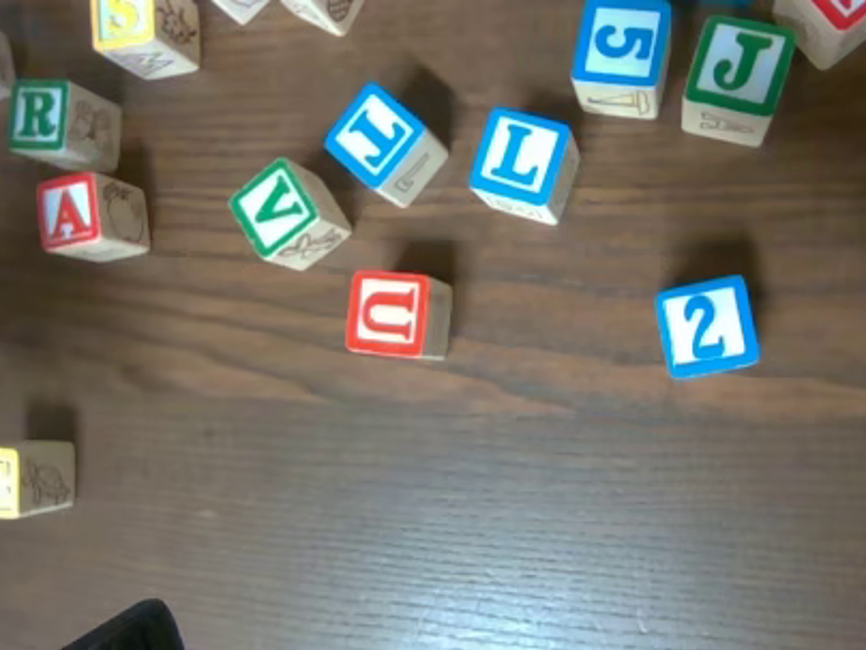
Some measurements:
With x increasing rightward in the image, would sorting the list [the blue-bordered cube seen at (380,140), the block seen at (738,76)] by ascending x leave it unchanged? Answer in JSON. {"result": "yes"}
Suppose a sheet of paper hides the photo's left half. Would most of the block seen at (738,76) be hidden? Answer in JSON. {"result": "no"}
